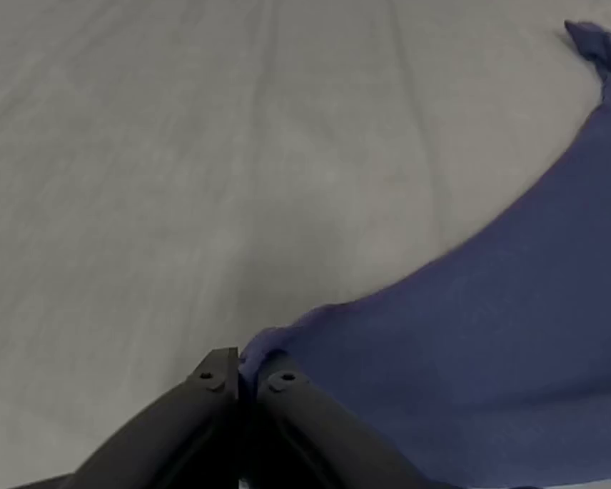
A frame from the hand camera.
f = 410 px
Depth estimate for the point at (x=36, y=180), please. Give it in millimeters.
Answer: 203 millimeters
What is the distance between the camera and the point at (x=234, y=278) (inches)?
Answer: 7.3 inches
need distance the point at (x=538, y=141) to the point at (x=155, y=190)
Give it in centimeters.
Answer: 26.6 centimeters
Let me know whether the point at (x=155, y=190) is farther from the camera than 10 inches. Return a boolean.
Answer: False
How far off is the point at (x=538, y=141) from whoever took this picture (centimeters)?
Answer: 26.5 centimeters
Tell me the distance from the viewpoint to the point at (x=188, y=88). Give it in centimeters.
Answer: 26.1 centimeters
